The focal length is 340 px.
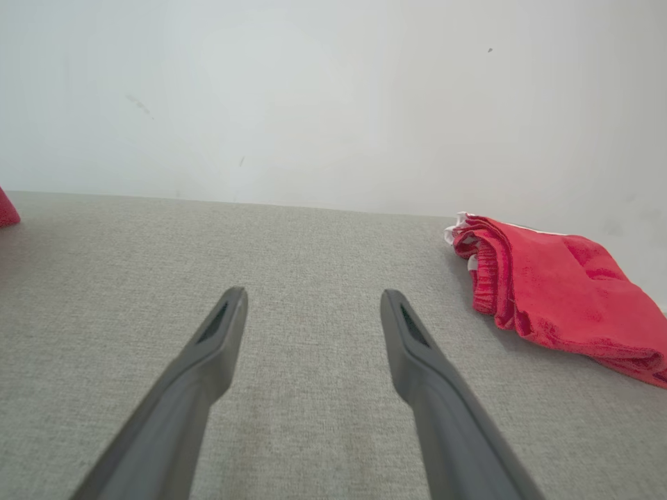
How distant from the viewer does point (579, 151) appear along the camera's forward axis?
23.31 inches

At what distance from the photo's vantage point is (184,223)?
33.4cm

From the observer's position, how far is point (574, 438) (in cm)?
18.7

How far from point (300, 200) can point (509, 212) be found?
1.268 feet

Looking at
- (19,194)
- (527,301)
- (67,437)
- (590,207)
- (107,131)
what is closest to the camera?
(67,437)

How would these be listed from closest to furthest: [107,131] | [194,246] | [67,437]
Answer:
1. [67,437]
2. [194,246]
3. [107,131]

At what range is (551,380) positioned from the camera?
0.22 m

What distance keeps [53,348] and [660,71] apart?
826mm

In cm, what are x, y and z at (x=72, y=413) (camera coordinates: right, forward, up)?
(-12.7, 15.7, -8.0)

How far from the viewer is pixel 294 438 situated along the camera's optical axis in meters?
0.16

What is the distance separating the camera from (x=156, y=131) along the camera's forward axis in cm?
54.3

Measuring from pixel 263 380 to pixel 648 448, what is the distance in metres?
0.22

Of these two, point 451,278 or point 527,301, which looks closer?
point 527,301

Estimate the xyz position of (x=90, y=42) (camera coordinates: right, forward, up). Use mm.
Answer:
(-357, 473, 306)

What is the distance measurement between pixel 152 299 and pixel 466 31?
53.9 cm

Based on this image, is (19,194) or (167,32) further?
(167,32)

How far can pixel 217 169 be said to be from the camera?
22.89 inches

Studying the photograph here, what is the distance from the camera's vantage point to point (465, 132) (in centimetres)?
56.7

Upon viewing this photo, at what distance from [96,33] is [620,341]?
690 mm

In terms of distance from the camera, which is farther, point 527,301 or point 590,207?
point 590,207

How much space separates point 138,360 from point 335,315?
12.3 cm

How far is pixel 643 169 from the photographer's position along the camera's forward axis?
0.61 meters

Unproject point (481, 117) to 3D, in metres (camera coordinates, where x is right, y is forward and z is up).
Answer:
(0.236, 0.556, 0.213)
